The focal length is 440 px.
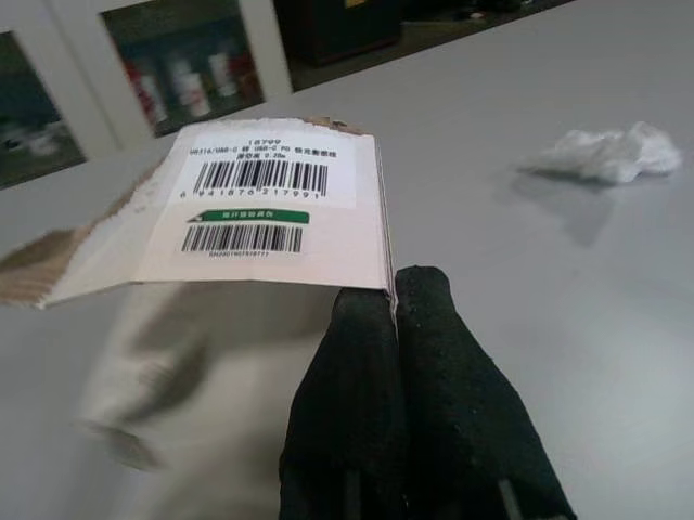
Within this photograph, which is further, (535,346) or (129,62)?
(129,62)

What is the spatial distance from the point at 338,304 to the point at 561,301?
15.8cm

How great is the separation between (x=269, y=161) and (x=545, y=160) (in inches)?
9.02

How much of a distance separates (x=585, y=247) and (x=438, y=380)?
206 mm

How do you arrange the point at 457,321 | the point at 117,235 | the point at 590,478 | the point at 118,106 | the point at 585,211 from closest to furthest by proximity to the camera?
the point at 457,321 → the point at 117,235 → the point at 590,478 → the point at 585,211 → the point at 118,106

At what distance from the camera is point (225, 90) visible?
0.953 m

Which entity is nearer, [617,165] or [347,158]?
[347,158]

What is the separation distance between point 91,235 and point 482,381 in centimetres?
10.0

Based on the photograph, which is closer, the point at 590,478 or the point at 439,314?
the point at 439,314

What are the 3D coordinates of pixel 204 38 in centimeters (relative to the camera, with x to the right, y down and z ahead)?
(-29.7, -45.5, 88.5)

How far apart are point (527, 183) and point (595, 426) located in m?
0.173

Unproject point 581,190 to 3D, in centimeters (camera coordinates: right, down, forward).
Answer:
(14.4, -4.6, 27.6)

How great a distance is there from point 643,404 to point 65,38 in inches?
34.63

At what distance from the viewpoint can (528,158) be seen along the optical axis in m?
0.303

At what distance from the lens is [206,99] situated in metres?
0.922

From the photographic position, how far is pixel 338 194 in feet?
0.383

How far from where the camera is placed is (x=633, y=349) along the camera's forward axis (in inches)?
7.20

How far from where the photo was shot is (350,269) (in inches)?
3.90

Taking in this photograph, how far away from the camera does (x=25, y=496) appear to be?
0.167 meters

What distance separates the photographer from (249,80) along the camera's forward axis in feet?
3.039

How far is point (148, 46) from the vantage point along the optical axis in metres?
0.834

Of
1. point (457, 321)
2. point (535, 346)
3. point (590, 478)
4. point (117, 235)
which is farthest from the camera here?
point (535, 346)

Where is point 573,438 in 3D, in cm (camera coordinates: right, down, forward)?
(7.9, 6.3, 15.8)
